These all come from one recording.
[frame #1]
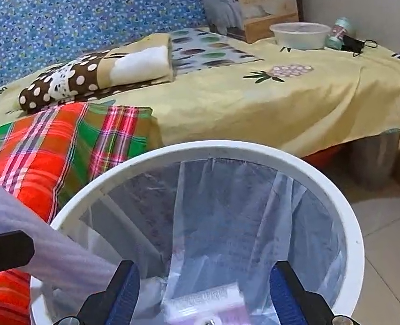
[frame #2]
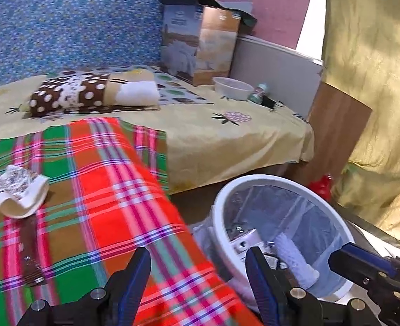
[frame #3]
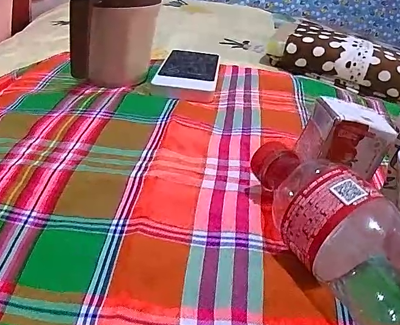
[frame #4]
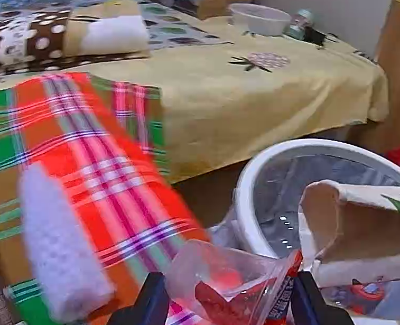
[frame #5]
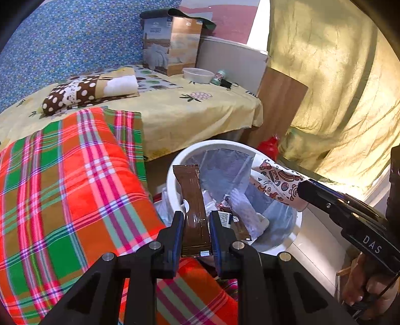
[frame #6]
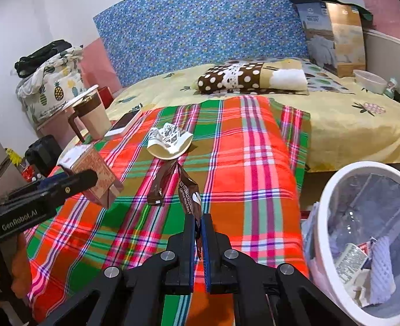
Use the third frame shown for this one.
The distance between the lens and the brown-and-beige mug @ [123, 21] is 37.4 centimeters.
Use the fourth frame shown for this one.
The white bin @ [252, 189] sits 28.2 centimeters from the camera.
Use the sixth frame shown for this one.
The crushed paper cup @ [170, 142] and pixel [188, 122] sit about 7.7 centimeters from each other.
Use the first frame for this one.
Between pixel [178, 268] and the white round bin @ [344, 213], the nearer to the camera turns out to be the white round bin @ [344, 213].
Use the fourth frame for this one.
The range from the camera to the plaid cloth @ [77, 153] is 28.1 centimeters.
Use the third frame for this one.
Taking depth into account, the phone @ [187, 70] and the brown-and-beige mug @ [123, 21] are 10.3 centimeters apart.
